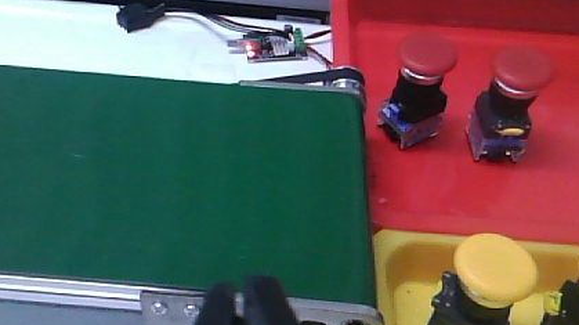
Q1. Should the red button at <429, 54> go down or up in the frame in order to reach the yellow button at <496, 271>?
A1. down

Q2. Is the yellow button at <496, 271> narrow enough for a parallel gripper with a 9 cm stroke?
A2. Yes.

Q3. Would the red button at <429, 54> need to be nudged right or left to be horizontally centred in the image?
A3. left

